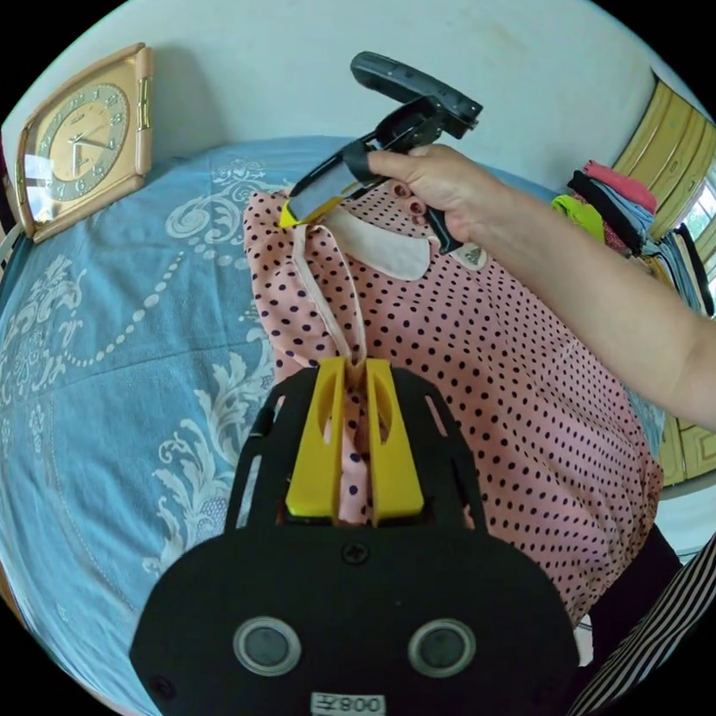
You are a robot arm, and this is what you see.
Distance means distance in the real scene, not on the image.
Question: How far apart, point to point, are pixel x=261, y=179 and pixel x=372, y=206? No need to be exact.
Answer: 19cm

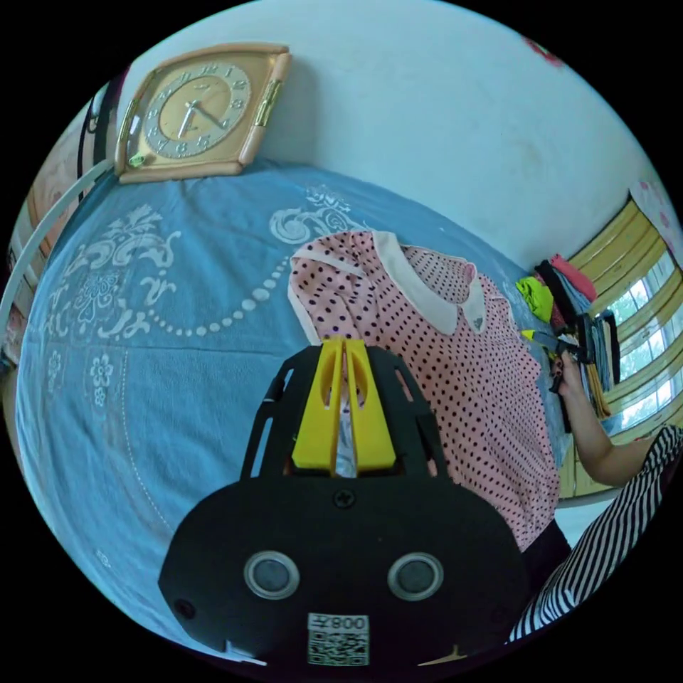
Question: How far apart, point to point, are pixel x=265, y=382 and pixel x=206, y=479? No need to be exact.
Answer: 11cm

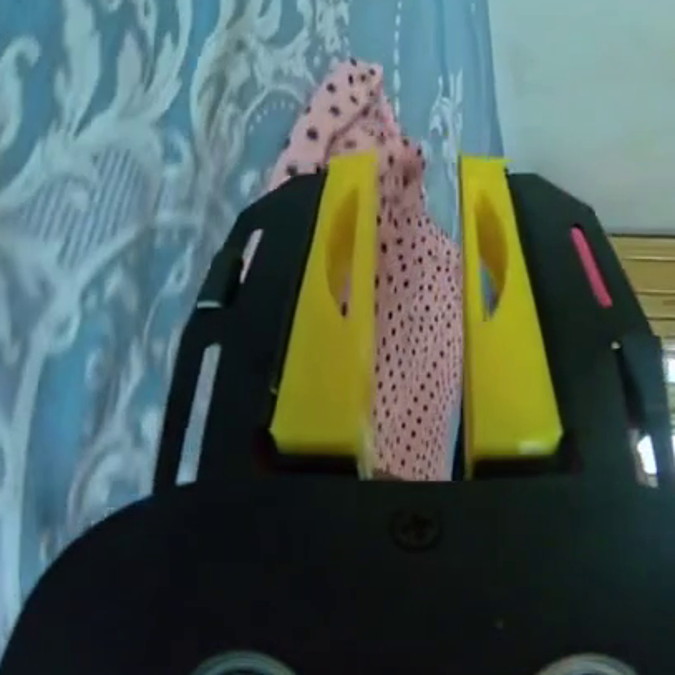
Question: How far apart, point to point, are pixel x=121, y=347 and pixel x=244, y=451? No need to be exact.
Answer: 10cm

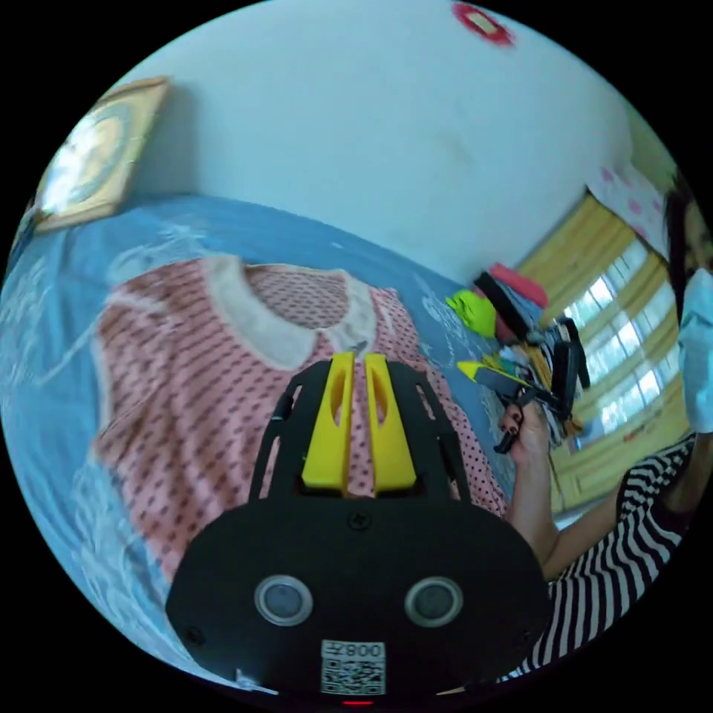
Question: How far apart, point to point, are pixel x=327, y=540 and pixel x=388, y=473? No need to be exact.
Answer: 3cm

